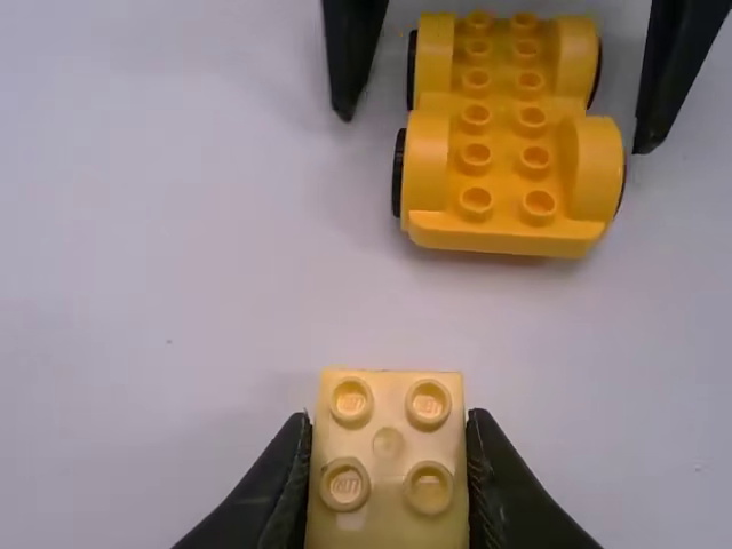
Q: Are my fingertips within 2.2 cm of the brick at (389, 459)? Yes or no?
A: yes
